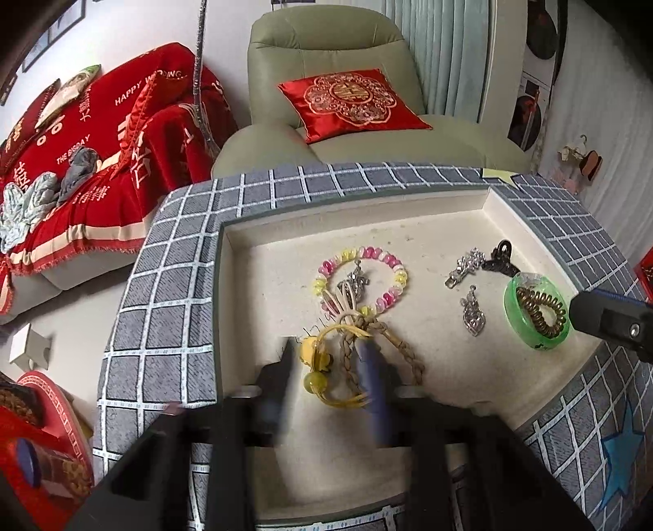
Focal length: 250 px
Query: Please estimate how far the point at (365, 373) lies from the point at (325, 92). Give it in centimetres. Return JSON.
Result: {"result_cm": 86.5}
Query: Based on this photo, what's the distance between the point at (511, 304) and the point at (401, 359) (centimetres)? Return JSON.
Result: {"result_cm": 10.3}
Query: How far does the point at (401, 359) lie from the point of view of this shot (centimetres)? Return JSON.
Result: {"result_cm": 14.9}
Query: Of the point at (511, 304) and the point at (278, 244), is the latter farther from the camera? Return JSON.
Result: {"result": true}
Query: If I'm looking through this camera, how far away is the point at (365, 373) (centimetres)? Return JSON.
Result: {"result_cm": 9.5}
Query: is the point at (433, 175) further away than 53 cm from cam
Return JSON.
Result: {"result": false}
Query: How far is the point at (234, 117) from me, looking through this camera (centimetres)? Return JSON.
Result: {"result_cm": 113.5}
